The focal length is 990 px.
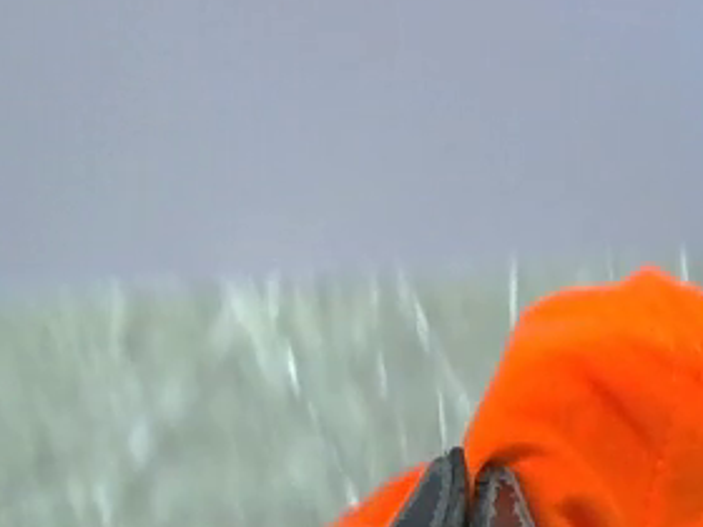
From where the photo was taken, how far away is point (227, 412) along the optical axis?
0.63 m

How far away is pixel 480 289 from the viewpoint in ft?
2.39

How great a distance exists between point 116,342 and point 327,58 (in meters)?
0.23

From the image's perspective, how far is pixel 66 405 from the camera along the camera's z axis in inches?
24.41

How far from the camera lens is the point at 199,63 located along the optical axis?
56.0 cm

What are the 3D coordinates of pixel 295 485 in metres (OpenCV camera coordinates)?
(-0.034, 0.136, 0.603)

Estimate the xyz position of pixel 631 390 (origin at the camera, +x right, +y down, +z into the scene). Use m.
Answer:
(0.044, 0.020, 0.149)

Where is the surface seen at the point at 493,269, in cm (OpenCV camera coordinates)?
(10.8, 0.5, 74.3)

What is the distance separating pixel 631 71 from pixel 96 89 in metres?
0.32

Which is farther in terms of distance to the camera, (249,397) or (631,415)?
(249,397)

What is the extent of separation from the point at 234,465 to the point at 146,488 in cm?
5.2

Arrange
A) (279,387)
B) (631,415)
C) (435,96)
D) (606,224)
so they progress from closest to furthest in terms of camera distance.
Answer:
(631,415), (435,96), (279,387), (606,224)

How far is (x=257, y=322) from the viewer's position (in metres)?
0.68

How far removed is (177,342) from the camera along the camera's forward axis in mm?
660

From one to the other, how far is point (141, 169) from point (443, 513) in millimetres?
517

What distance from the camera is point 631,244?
76.4 centimetres

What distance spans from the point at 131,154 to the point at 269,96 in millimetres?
87

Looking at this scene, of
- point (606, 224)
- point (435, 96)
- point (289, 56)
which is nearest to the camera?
point (289, 56)

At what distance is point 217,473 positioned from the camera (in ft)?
1.97

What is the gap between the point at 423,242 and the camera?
711 mm

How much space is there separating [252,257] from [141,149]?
0.12m

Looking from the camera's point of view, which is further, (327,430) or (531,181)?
(531,181)
